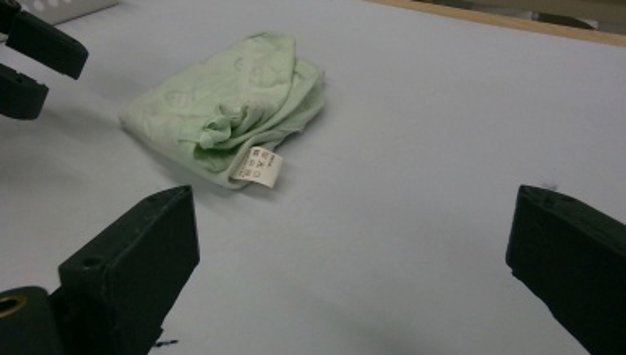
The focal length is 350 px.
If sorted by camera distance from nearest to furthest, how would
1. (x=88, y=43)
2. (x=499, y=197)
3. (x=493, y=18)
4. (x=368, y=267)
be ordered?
(x=368, y=267) → (x=499, y=197) → (x=88, y=43) → (x=493, y=18)

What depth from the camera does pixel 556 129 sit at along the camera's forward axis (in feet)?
0.71

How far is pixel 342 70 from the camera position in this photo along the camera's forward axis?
286 mm

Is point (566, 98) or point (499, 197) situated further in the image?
point (566, 98)

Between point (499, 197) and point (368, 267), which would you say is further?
point (499, 197)

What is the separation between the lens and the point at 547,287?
79 mm

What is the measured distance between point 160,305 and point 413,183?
0.479 feet

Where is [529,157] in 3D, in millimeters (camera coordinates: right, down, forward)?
(125, -12, 200)

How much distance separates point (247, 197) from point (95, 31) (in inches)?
12.34

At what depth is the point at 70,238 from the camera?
0.17m

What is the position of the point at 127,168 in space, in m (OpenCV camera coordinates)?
(-0.109, -0.005, 0.210)

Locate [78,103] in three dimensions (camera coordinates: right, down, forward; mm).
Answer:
(-176, -56, 267)

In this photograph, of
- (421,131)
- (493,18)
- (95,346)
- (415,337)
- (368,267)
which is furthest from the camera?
(493,18)

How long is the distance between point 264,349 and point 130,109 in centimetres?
18.0

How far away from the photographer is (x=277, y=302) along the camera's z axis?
145 millimetres

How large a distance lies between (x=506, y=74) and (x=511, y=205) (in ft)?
0.48

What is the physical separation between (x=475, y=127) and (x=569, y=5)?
129.0 cm

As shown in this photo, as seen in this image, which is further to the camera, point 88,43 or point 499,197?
point 88,43

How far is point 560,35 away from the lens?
1.192 ft

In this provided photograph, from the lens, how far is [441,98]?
250mm

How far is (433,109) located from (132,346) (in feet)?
0.73

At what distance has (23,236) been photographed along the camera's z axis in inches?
6.93

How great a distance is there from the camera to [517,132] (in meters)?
0.22
